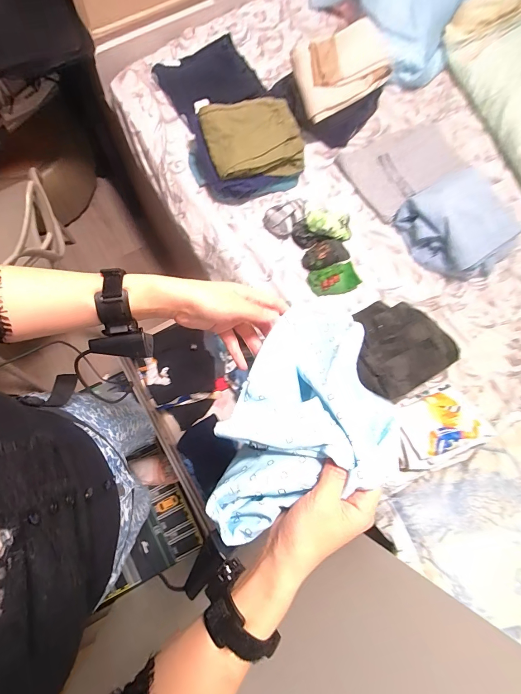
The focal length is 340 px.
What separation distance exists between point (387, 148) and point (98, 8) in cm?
88.5

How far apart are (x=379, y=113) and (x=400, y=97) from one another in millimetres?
91

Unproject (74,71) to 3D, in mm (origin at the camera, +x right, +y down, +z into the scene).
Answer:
(-756, -1091, 1332)

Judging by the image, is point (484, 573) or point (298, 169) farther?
point (298, 169)

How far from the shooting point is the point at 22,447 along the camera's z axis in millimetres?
221

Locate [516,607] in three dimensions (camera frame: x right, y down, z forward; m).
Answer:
(0.486, 0.510, 0.705)

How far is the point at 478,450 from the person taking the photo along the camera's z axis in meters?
0.86

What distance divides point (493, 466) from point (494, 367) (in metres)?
0.26

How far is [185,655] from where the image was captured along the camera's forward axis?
0.28m

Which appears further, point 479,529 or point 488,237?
point 488,237

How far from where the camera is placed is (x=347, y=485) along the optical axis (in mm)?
294

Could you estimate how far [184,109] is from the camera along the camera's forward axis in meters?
0.96

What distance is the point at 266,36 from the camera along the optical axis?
1081 millimetres

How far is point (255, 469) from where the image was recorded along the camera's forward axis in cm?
33.5

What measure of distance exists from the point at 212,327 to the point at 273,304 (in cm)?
7.9

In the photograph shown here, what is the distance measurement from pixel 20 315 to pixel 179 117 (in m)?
0.88

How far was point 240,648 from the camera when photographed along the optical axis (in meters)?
0.27

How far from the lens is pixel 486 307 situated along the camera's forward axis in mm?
990

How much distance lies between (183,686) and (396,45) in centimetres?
143.9

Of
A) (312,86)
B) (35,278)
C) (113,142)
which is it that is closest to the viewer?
(35,278)

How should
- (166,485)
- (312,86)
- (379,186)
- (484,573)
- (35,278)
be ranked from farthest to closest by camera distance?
(166,485) → (379,186) → (312,86) → (484,573) → (35,278)

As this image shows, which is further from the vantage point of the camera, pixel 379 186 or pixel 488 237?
pixel 379 186

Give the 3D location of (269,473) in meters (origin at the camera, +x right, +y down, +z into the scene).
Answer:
(0.004, 0.123, 0.324)
